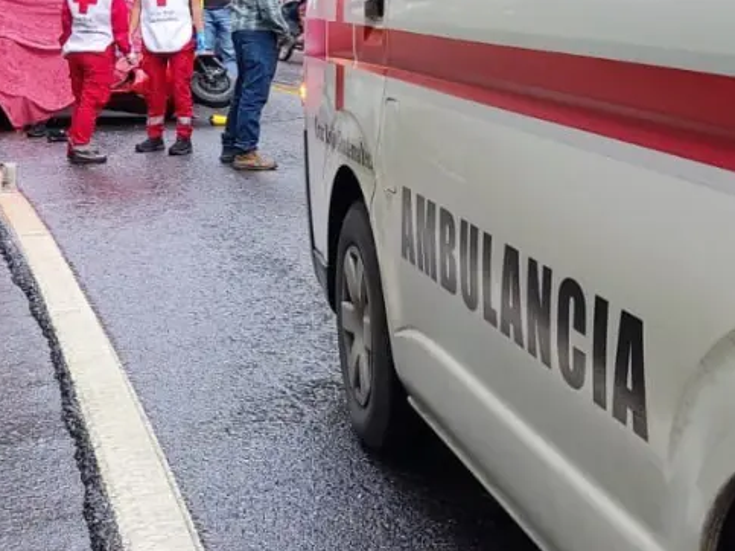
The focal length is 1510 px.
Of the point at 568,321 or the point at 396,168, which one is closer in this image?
the point at 568,321

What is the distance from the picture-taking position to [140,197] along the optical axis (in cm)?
855

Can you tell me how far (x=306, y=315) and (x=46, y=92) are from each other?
6.05m

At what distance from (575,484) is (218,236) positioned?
193 inches

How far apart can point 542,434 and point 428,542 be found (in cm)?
100

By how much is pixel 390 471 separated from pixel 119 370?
49.7 inches

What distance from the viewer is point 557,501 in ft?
9.27

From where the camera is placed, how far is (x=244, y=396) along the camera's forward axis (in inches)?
195

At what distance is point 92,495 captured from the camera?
160 inches

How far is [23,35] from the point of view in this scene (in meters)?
11.4

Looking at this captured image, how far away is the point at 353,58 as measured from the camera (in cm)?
424

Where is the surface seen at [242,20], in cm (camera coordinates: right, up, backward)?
(-80, 164, -961)

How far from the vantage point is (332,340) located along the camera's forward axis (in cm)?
567

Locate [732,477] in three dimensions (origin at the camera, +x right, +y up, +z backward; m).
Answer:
(0.50, -0.27, -2.14)

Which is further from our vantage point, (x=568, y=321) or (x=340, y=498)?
(x=340, y=498)

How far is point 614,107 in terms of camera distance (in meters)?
2.43

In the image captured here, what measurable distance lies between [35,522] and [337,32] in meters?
1.66

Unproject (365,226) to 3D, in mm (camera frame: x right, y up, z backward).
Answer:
(-6, 138, -4192)

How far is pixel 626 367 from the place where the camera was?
8.05 feet

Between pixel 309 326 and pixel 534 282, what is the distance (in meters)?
3.08
